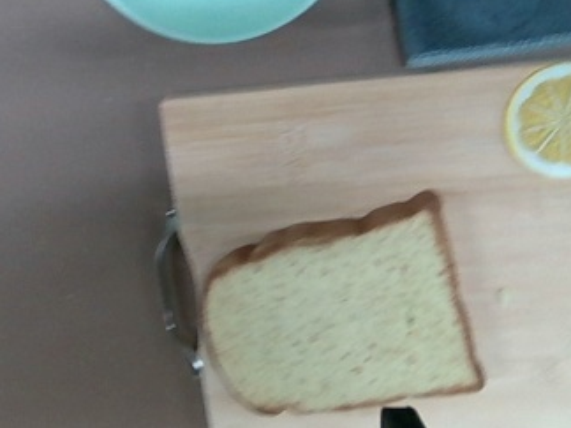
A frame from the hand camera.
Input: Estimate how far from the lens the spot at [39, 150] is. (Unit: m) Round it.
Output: 0.38 metres
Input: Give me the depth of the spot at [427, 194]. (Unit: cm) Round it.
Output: 36 centimetres
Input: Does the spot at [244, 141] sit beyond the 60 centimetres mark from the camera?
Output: no
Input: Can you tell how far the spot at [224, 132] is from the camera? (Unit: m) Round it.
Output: 0.36 metres
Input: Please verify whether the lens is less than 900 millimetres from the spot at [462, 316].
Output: yes
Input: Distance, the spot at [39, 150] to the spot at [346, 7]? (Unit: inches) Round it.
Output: 8 inches
